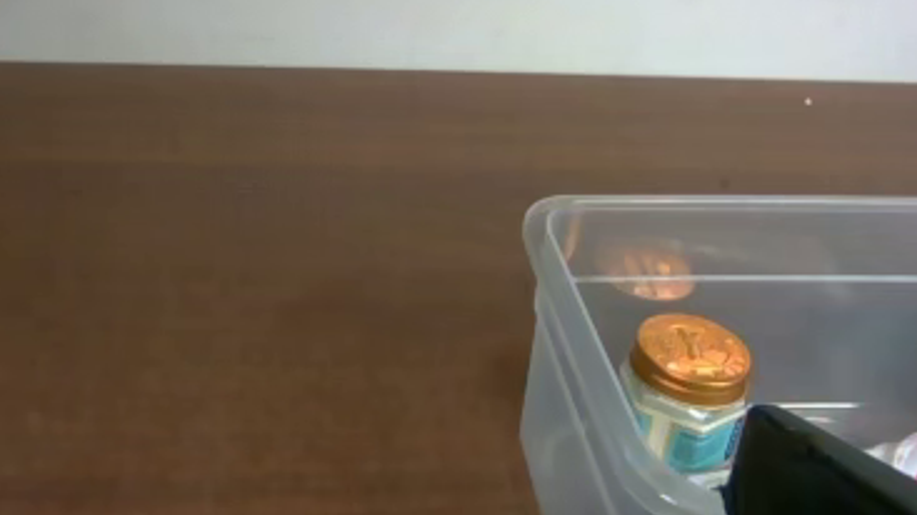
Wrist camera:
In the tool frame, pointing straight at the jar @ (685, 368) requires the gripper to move down.
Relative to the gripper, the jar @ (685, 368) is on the right.
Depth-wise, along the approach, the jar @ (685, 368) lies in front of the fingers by 0.14 m.
